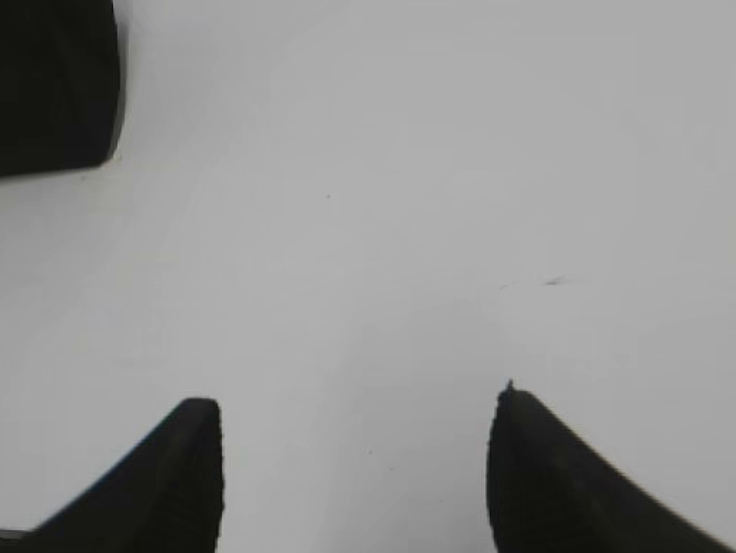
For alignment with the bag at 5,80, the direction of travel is left.
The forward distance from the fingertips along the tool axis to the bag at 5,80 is 30 centimeters.
